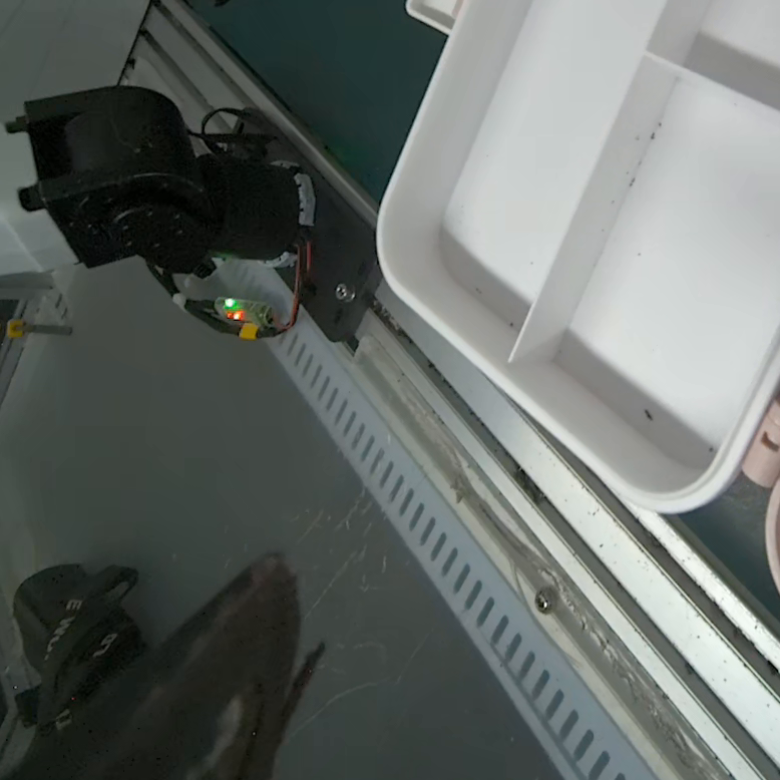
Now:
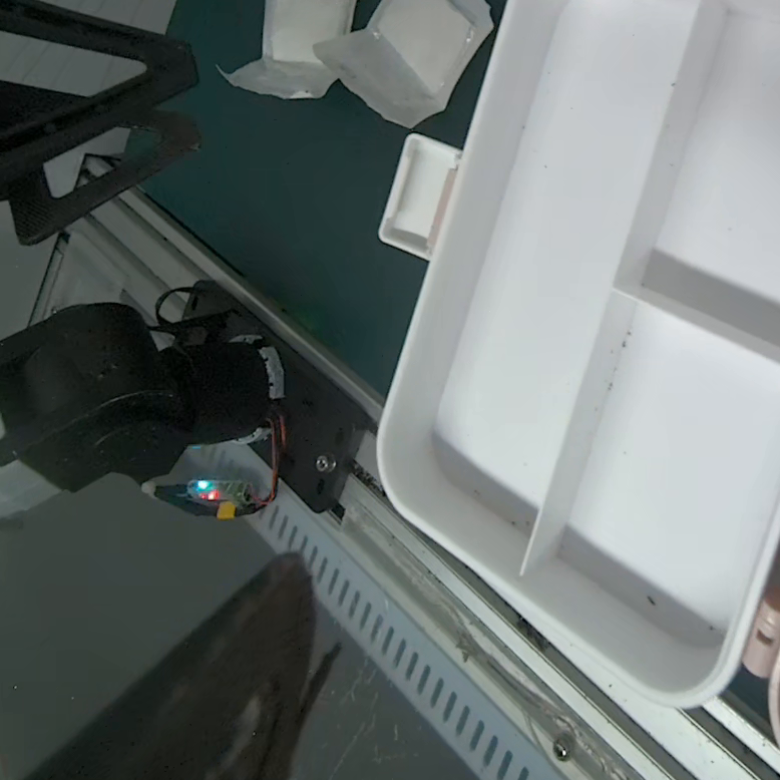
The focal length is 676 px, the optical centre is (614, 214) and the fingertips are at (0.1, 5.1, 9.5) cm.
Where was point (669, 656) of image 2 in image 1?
[658, 466]
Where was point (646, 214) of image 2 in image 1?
out of view
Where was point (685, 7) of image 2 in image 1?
out of view
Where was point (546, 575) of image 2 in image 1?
[537, 372]
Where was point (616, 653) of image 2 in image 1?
[602, 452]
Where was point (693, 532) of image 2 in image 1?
[702, 344]
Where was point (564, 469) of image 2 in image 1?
[566, 265]
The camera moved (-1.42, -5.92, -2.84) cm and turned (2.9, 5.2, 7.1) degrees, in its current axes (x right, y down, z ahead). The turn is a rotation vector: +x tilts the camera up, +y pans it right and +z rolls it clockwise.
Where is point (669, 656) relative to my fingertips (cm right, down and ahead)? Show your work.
Same point in image 1: (658, 466)
Lens distortion: small, but non-square pixels can throw off triangulation
Depth ≈ 22.7 cm
Right of the camera ≈ 1.8 cm
Down from the camera ≈ 13.9 cm
From the fingertips = (right, down, depth) − fingertips = (1.8, 13.9, 22.7) − (0.1, 5.1, 9.5) = (1.7, 8.8, 13.2) cm
If I closed now, would that point be between the fingertips? no
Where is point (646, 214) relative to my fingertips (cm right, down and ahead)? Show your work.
Same point in image 1: out of view, so can't triangulate
Depth ≈ 25.1 cm
Right of the camera = (x − centre x) × depth ÷ focal length = (646 − 614) × 25.1 ÷ 676 = 1.2 cm
Down from the camera = (y − centre y) × depth ÷ focal length = (214 − 214) × 25.1 ÷ 676 = 0.0 cm
From the fingertips = (right, down, depth) − fingertips = (1.2, 0.0, 25.1) − (0.1, 5.1, 9.5) = (1.1, -5.1, 15.6) cm
If I closed now, would that point be between the fingertips? no
